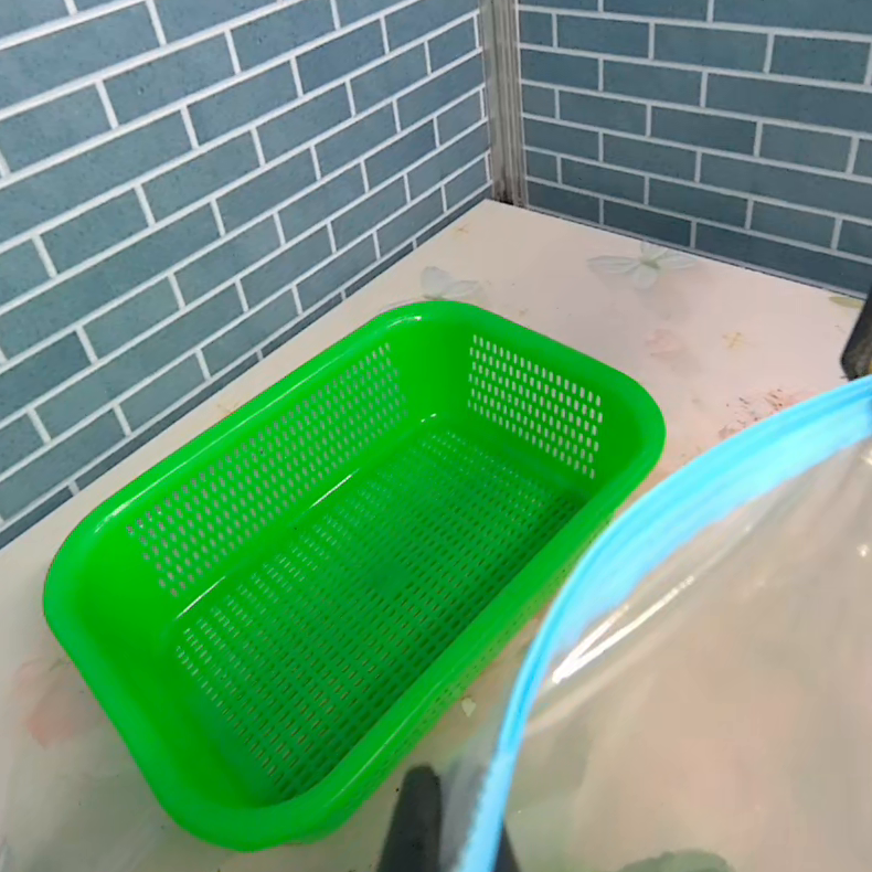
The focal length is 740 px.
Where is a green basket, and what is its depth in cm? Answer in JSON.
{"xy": [323, 593], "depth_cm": 53.4}
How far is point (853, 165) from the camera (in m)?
0.729
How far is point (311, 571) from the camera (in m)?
0.551
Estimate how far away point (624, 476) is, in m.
0.468
